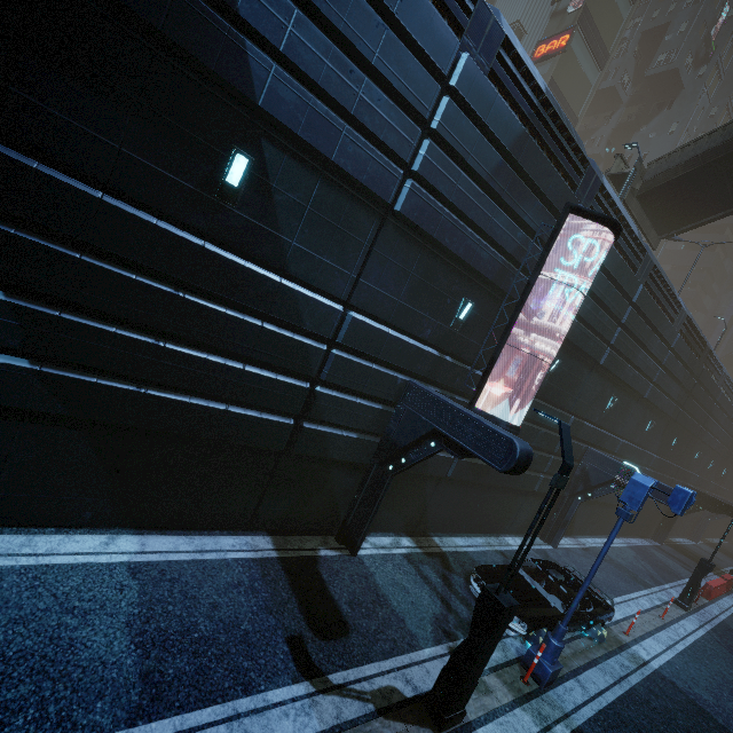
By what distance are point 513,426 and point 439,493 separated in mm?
3584

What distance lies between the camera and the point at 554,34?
30516 mm

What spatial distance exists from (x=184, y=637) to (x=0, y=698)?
2159 mm

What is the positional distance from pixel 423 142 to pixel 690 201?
62.0 ft

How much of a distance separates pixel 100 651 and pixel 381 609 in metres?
5.46

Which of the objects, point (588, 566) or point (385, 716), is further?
point (588, 566)

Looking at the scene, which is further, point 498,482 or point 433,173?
point 498,482

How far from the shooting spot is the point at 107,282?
5824 millimetres

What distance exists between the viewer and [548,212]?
10578 millimetres

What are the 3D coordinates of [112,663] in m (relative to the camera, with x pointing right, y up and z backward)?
(-3.56, -4.17, -5.14)

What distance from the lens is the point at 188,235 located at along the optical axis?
6238mm

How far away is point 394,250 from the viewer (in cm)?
859

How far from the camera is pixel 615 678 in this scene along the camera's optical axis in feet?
31.9

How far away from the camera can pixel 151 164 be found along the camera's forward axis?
5812 mm

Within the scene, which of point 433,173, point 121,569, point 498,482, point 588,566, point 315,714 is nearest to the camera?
point 315,714

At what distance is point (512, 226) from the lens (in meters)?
10.0

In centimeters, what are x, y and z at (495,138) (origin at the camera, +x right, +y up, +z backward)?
(310, 550, -883)

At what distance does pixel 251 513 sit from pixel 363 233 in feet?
23.3

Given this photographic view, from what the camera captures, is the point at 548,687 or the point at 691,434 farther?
the point at 691,434

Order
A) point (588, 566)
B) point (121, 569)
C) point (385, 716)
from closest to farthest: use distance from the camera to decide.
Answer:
point (385, 716) → point (121, 569) → point (588, 566)

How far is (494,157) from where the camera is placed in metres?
8.96

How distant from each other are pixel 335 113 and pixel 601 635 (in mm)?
15214

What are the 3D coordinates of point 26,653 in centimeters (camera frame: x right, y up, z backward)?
(-447, -378, -483)
